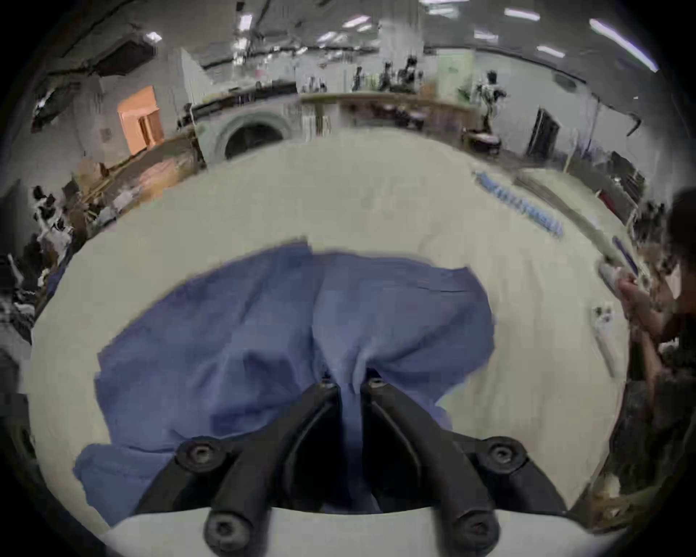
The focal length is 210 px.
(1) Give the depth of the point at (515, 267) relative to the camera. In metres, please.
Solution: Its depth is about 0.200m.
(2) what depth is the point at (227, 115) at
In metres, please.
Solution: The camera is 0.696m from the point at (227, 115).
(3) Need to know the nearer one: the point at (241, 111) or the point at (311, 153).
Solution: The point at (311, 153) is the nearer one.
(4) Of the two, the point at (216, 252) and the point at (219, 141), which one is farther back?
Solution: The point at (219, 141).
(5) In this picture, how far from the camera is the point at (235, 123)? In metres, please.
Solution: Close to 0.760m.
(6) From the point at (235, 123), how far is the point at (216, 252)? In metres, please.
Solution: approx 1.017m
